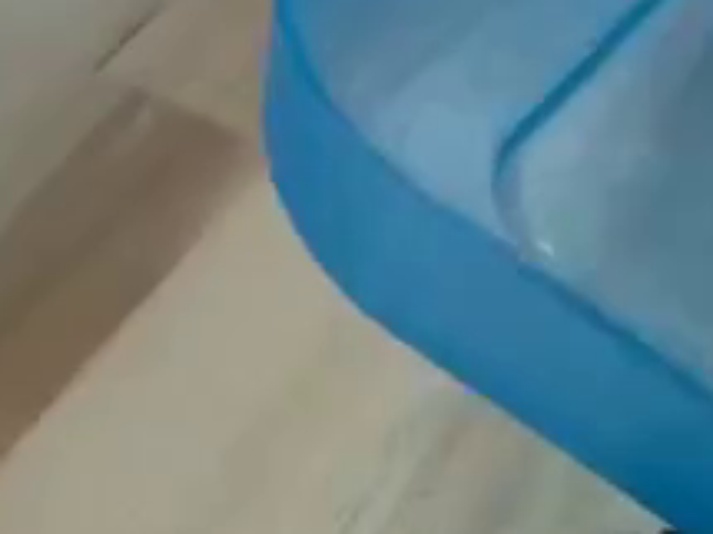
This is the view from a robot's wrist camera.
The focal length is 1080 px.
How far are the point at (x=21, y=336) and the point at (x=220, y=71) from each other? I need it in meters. About 0.064 meters
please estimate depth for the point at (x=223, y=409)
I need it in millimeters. About 165 millimeters
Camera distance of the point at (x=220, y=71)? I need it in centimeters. About 21.1 centimeters
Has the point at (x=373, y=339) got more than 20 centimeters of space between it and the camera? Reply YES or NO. NO
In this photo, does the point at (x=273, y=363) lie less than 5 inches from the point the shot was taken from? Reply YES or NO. NO
